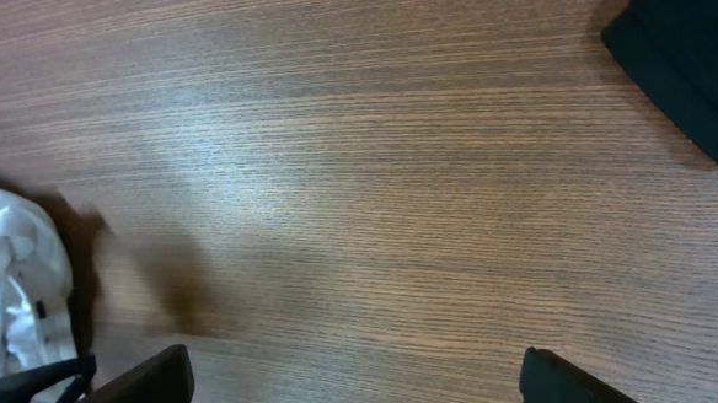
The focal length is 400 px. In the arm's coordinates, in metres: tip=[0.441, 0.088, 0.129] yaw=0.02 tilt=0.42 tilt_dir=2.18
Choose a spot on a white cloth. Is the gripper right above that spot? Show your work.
White cloth: pixel (22, 268)
Spot straight below the gripper: (425, 261)
Offset right in the picture ≈ -0.267 m
Offset up in the picture ≈ -0.013 m
Picture right, in the arm's axes = (cos(yaw), sin(yaw)) = (cos(0.02), sin(0.02)) = (1.000, 0.020)
Picture up, in the arm's axes = (-sin(yaw), cos(yaw)) = (-0.020, 1.000)
Move = offset right × picture right + offset up × picture up = -0.267 × (1.000, 0.020) + (-0.013) × (-0.020, 1.000) = (-0.267, -0.018) m
Goal = tip + move = (0.441, 0.088) + (-0.267, -0.018) = (0.174, 0.070) m
Distance to move = √((-0.267)² + (-0.018)²) = 0.268 m
Lined up (within 0.02 m)? 0.268 ≥ 0.02, so no
